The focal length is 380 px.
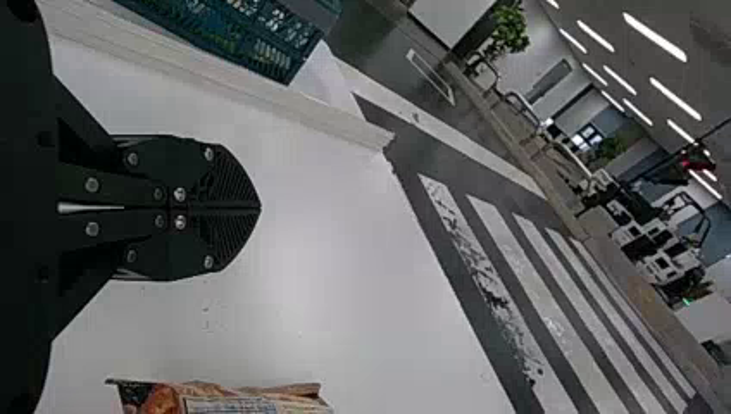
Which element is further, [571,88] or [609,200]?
[571,88]

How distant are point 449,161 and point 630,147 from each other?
34.533 ft

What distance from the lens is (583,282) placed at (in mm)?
4337

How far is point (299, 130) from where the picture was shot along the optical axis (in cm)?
58.9

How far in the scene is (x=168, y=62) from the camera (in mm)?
456

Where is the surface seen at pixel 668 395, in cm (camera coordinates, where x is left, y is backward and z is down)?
(-291.5, -365.2, 187.4)

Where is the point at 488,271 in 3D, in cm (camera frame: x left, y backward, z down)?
(-84.6, -269.8, 47.8)

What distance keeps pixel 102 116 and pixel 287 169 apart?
0.683ft

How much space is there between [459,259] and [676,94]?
7164 millimetres

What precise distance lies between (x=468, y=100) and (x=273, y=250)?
7.446 metres

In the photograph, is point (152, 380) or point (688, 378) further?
point (688, 378)

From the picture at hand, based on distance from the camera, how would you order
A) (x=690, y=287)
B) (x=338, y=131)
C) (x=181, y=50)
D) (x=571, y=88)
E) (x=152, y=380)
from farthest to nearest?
1. (x=571, y=88)
2. (x=690, y=287)
3. (x=338, y=131)
4. (x=181, y=50)
5. (x=152, y=380)

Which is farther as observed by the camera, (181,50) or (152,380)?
(181,50)

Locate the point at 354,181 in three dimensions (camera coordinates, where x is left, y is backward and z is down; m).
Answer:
(0.027, -0.601, -0.037)

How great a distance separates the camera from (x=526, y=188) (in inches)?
219.94

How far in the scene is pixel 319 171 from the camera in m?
0.553

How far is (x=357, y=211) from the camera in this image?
55.0cm

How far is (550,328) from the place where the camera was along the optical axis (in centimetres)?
277.6

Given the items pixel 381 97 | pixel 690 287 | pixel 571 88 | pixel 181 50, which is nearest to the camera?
pixel 181 50

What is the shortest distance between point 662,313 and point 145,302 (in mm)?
7622

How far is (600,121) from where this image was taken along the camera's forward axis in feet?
37.779

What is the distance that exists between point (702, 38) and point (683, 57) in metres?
0.937

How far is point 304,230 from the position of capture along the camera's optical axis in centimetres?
44.6
